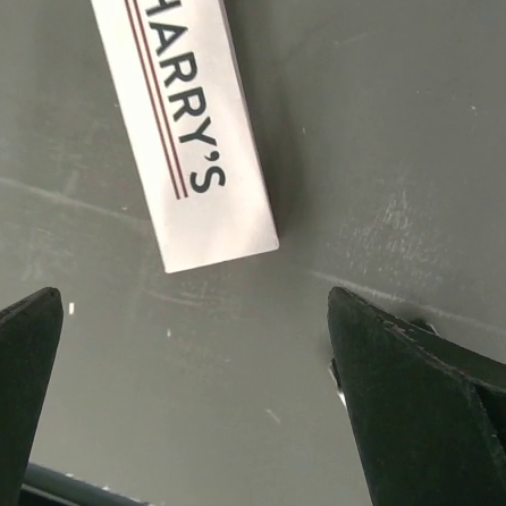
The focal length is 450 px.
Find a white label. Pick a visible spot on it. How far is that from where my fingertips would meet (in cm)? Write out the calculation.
Where the fingertips would meet: at (194, 298), depth ≈ 14.9 cm
White label: at (158, 9), depth ≈ 19.6 cm
Ahead = object depth - fingertip depth = 19.6 - 14.9 = 4.7 cm
Right of the fingertips ≈ -1.7 cm
Down from the fingertips ≈ -12.1 cm
Distance = √(ahead² + right² + down²) = √(4.7² + (-1.7)² + (-12.1)²) = 13.1 cm
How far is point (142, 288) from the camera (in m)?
0.260
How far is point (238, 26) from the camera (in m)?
0.223
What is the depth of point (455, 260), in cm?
22.7
